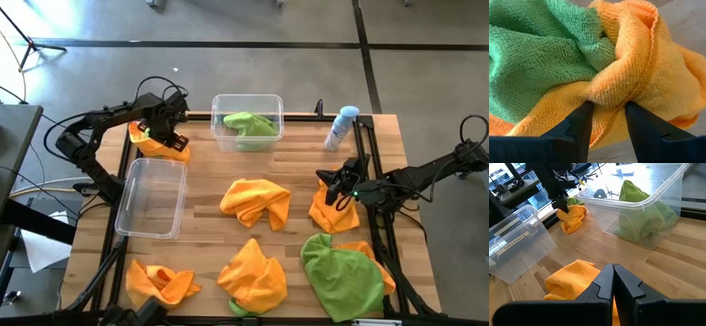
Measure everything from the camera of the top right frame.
- Tell me how far into the scene the point at (617,130) sits, measured from the camera. Give it in m. Return JSON.
- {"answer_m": 0.107}
- distance camera the point at (643,32)
Give it in m. Return JSON.
- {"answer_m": 0.085}
- how far away is the point at (646,60) from the orange towel at (655,77)
Give it in m. Return JSON.
- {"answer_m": 0.012}
